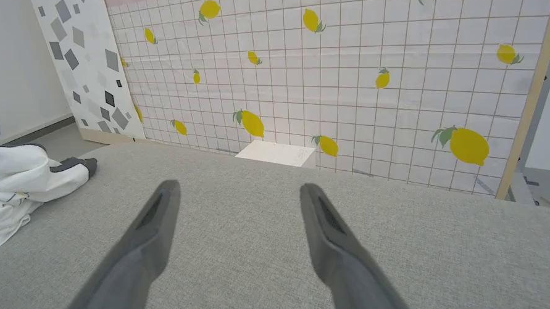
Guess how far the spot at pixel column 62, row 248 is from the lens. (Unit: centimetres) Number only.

28.3

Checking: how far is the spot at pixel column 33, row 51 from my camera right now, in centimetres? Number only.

160.4

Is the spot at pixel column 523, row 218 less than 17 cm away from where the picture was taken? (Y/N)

N.

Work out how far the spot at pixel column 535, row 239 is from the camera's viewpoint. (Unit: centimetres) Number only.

28.1

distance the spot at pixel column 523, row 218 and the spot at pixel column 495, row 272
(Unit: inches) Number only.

3.8

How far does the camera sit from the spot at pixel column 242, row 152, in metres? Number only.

0.975

